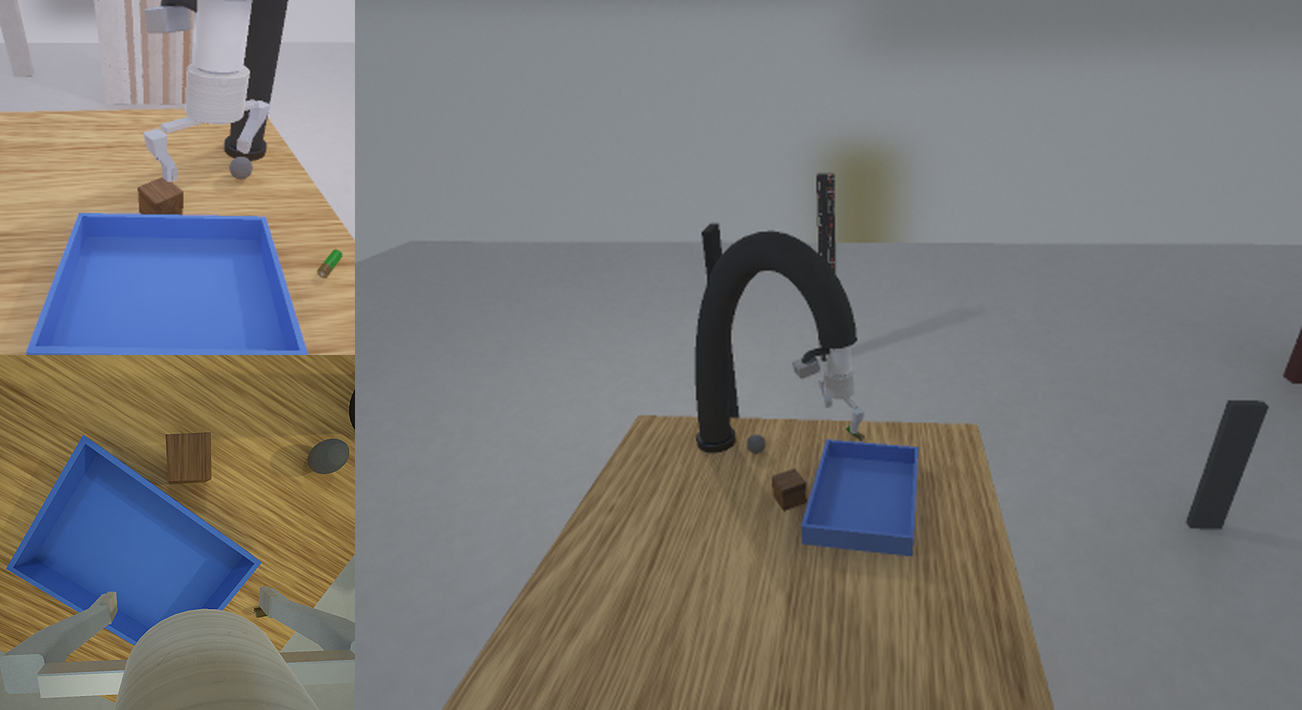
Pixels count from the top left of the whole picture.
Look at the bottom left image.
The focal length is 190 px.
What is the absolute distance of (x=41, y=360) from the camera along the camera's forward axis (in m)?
0.25

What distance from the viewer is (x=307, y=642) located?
1.21 meters

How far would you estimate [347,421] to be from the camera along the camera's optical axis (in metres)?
0.26

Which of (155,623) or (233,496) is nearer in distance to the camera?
(233,496)

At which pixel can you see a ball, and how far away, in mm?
[328, 456], 234 mm

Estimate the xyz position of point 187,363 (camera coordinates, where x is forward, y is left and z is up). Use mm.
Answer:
(250, -13, 218)

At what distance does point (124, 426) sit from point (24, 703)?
1890mm

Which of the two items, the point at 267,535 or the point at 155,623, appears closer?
the point at 267,535

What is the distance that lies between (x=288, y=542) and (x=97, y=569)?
0.29 m

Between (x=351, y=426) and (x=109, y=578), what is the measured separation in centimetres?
40.8

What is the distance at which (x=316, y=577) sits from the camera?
0.30m

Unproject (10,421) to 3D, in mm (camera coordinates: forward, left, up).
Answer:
(262, 224, 149)

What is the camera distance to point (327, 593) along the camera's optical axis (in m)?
1.16

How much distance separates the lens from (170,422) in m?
0.26

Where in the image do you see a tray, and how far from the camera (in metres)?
(127, 547), 0.291 metres

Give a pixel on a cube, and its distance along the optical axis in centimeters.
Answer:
(188, 457), 22.2 centimeters

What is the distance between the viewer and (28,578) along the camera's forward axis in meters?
0.26

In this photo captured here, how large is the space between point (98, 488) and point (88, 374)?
0.15m

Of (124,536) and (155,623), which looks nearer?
(124,536)

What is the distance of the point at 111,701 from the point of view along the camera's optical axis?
4.230 feet
